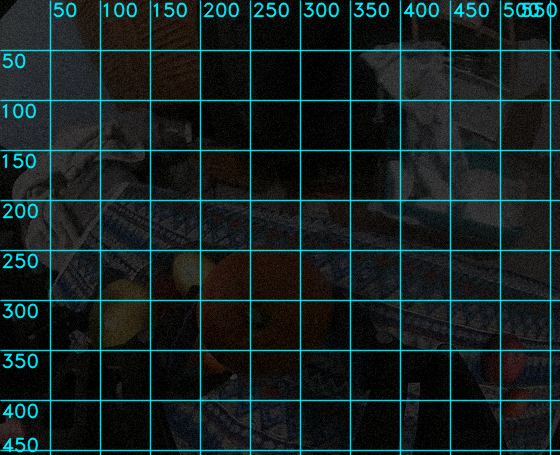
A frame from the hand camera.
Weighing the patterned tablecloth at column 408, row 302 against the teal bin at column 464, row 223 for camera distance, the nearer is the patterned tablecloth.
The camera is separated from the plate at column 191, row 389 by 0.22 metres.
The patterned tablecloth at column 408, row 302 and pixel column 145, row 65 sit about 1.00 metres from each other.
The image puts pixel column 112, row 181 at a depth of 0.52 metres.
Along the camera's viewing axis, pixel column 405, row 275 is 0.28 metres out.
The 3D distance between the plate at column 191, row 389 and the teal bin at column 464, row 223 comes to 0.51 metres.
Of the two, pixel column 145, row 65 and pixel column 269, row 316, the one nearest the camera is pixel column 269, row 316.
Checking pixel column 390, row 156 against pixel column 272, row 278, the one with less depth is pixel column 272, row 278.
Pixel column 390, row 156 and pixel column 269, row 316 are 0.47 metres apart.
